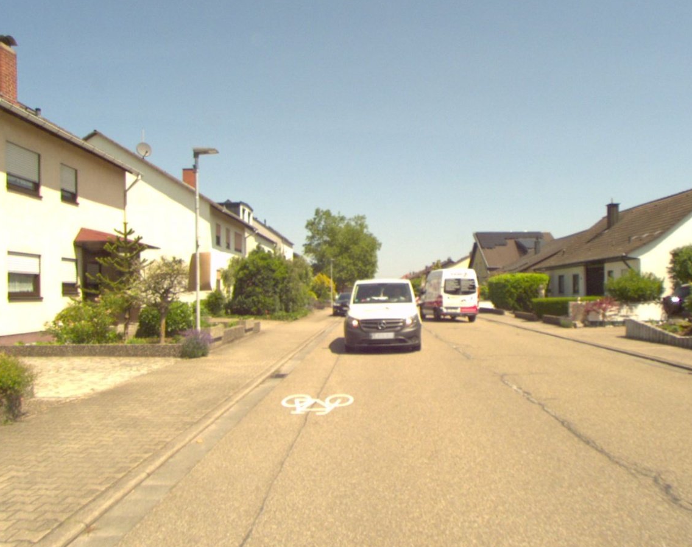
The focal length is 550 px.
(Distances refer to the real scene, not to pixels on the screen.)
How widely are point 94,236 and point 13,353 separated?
18.1ft

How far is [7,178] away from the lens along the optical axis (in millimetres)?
14446

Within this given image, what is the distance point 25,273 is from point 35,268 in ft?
1.36

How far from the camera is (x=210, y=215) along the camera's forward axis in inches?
1250

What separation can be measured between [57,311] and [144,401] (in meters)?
9.72

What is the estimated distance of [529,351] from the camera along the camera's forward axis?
14.6 m

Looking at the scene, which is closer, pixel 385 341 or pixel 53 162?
pixel 385 341

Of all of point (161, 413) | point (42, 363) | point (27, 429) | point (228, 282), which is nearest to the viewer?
point (27, 429)

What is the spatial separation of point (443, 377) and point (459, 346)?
5.74 m

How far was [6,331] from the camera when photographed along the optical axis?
46.3 ft

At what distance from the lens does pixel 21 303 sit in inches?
580

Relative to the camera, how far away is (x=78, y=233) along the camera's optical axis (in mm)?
17613

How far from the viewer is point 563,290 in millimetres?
37647

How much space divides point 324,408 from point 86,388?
14.5 feet

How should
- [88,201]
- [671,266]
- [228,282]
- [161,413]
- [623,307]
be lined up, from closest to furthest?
[161,413]
[88,201]
[623,307]
[671,266]
[228,282]

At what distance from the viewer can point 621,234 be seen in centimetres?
3228

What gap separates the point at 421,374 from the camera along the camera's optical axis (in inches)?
422

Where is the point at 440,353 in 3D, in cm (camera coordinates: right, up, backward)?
(245, -207, -1404)

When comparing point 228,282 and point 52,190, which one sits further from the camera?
point 228,282

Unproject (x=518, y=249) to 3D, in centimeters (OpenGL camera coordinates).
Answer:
(2261, 298, -7171)

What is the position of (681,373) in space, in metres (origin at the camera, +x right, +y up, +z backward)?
(6.64, -1.99, -10.61)

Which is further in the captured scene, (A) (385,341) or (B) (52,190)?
(B) (52,190)

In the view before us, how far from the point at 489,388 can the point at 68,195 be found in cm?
1448
